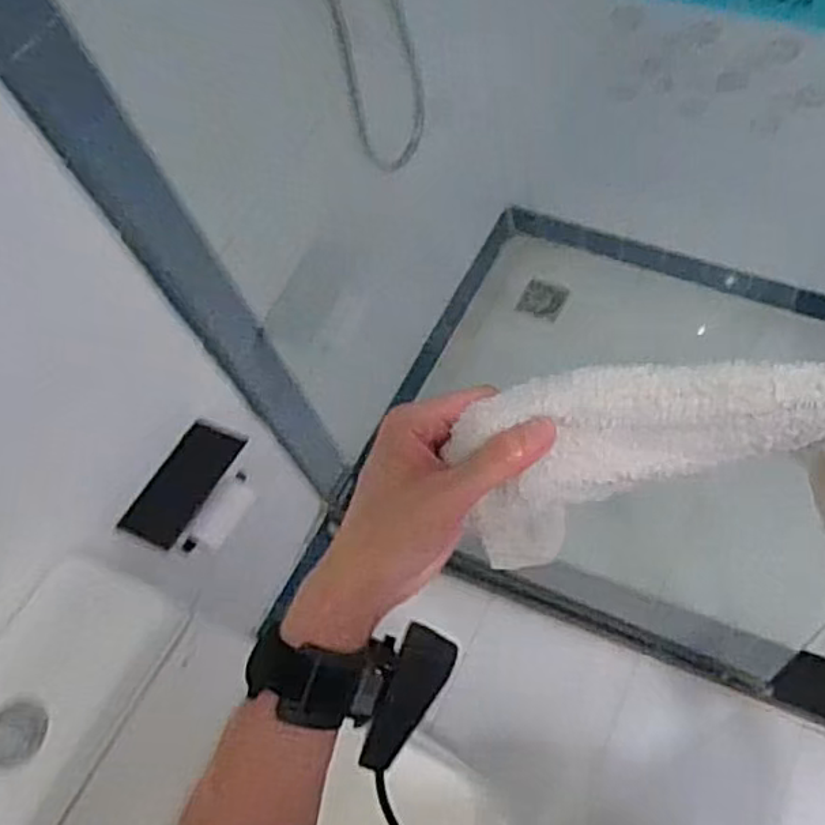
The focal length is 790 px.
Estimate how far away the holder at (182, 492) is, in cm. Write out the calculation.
Opposite edges: (224, 429), (140, 539)
Actual span ≈ 17.9 cm
Span in pixels = sqrt((224 - 140)^2 + (539 - 429)^2) = 138 px
Distance = focal length * actual span / span in pixels = 790 * 17.9 / 138 = 102.5 cm
